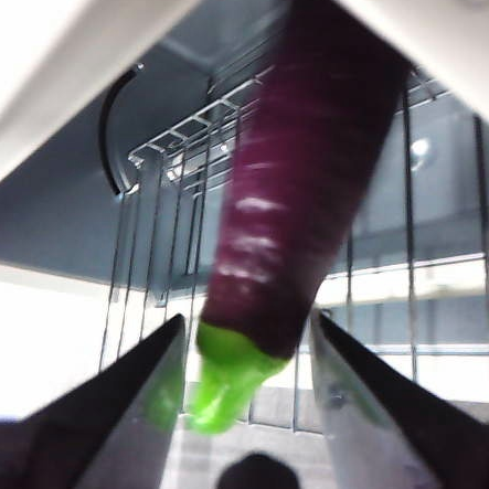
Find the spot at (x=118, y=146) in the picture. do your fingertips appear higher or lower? Lower
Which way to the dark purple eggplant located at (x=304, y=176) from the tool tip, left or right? Right
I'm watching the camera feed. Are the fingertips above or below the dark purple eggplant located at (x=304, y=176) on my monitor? Below
